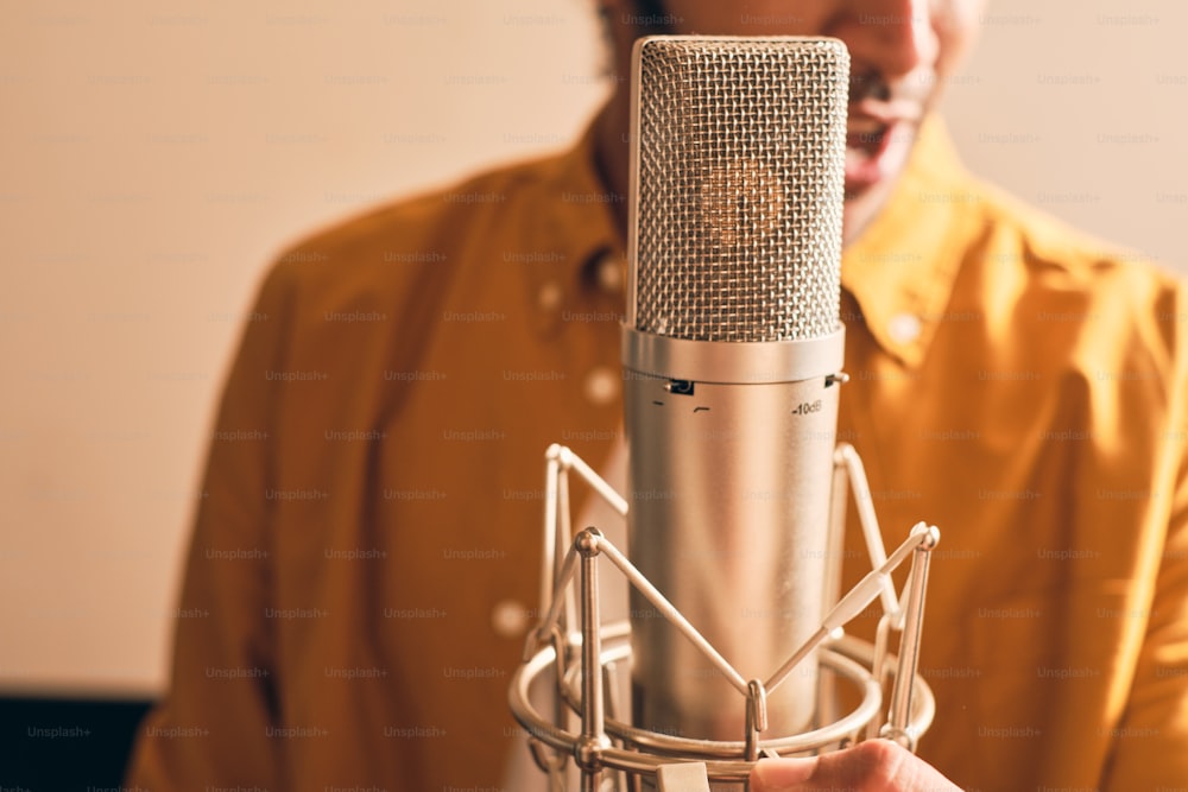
Prompt: How far does the microphone head at pixel (738,187) lie from the point of view of this shot? Reply in plain English.
Response: That's 441 mm.

Prompt: Estimate the camera's range to point (763,103). Reply in plain English.
Response: Roughly 437 mm.

Prompt: Give me the depth of point (808,523). Reply in plain English.
Response: Roughly 457 mm from the viewpoint.

Prompt: How far does the camera sit from the condenser microphone at pixel (732,369)? Reply in plain English.
Response: Maybe 439 mm.

Prompt: Is it more than 700 mm from the camera to point (720,506)? Yes or no?
Response: No

